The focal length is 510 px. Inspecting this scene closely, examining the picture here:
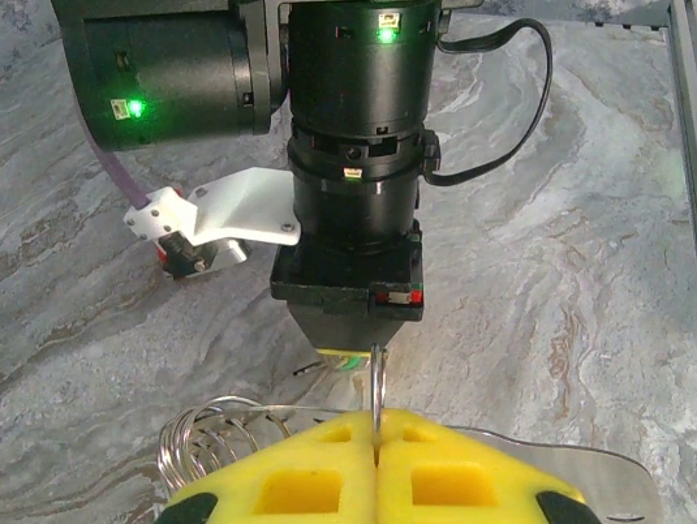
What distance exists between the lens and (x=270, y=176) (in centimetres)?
25.8

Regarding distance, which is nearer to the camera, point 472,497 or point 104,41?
point 472,497

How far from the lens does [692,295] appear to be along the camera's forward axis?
321 mm

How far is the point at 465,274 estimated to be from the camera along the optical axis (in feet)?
1.146

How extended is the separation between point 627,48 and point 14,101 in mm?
643

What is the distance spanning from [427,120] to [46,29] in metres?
0.529

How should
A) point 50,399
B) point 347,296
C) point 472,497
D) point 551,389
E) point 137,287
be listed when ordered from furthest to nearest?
point 137,287
point 50,399
point 551,389
point 347,296
point 472,497

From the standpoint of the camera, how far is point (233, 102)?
169 mm

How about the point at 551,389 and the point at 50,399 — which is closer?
the point at 551,389

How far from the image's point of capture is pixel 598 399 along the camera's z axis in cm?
28.6

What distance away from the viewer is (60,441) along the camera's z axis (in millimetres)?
304

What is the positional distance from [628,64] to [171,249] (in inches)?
18.64

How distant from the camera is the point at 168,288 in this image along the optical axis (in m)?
0.367

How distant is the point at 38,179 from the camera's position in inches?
18.07

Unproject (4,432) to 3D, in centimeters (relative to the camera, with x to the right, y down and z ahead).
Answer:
(-20.5, 10.1, 31.1)

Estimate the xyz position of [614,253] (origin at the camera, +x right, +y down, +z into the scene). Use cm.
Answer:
(18.4, -0.6, 34.7)

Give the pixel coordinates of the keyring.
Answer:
(210, 437)

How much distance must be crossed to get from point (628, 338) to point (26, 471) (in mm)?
361
